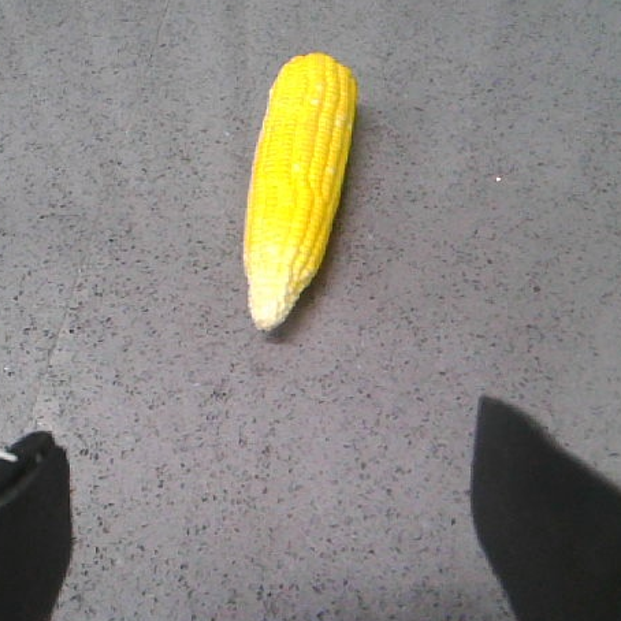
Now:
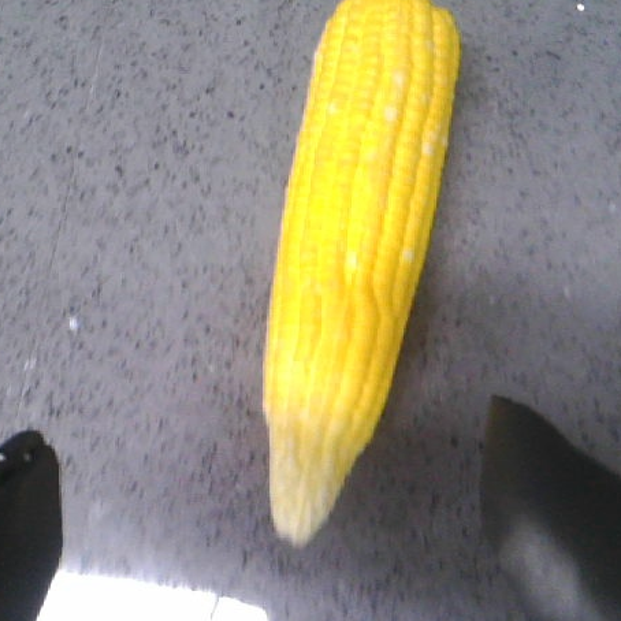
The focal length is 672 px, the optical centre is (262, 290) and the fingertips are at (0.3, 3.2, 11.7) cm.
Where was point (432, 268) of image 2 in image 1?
[352, 211]
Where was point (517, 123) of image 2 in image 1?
[399, 141]
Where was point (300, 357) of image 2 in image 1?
[266, 217]
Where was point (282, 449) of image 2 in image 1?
[255, 271]
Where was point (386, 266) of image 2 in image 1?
[317, 171]
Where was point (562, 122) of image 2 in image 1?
[427, 139]
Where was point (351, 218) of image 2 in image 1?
[294, 148]
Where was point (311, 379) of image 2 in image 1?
[273, 227]
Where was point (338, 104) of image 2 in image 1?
[284, 102]
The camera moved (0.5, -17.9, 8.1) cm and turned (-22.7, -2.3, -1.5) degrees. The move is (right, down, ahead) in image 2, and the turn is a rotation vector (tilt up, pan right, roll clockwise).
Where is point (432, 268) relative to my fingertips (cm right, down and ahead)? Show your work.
Match in image 1: (352, 211)
Lens distortion: small
With the camera's turn undone = (352, 211) rotated by (22.7, 2.3, 1.5) degrees = (401, -87)
Shift in y = -87 − 268 = -355 px
Pixels from centre = -87 − 290 = -377 px
Depth = (focal length × move down − pixels from centre × move ahead) ÷ shift = (672 × (-17.9) − (-377) × 8.1) ÷ (-355) = (-12028.8 − (-3053.7)) ÷ (-355) = -8975.1 ÷ (-355) = 25.3 cm
Right of the camera = (x − centre x) × depth ÷ focal length = (432 − 262) × 25.3 ÷ 672 = 6.4 cm
Down from the camera = (y − centre y) × depth ÷ focal length = (268 − 290) × 25.3 ÷ 672 = -0.8 cm
From the fingertips = (right, down, depth) − fingertips = (6.4, -0.8, 25.3) − (0.3, 3.2, 11.7) = (6.1, -4.0, 13.6) cm
If I closed now, would that point be between the fingertips? no
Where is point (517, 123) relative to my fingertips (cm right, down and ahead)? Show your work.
Match in image 1: (399, 141)
Lens distortion: small
With the camera's turn undone = (399, 141) rotated by (22.7, 2.3, 1.5) degrees = (466, -182)
Shift in y = -182 − 123 = -305 px
Pixels from centre = -182 − 290 = -472 px
Depth = (focal length × move down − pixels from centre × move ahead) ÷ shift = (672 × (-17.9) − (-472) × 8.1) ÷ (-305) = (-12028.8 − (-3823.2)) ÷ (-305) = -8205.6 ÷ (-305) = 26.9 cm
Right of the camera = (x − centre x) × depth ÷ focal length = (517 − 262) × 26.9 ÷ 672 = 10.2 cm
Down from the camera = (y − centre y) × depth ÷ focal length = (123 − 290) × 26.9 ÷ 672 = -6.7 cm
From the fingertips = (right, down, depth) − fingertips = (10.2, -6.7, 26.9) − (0.3, 3.2, 11.7) = (9.9, -9.9, 15.2) cm
If I closed now, would that point be between the fingertips? no
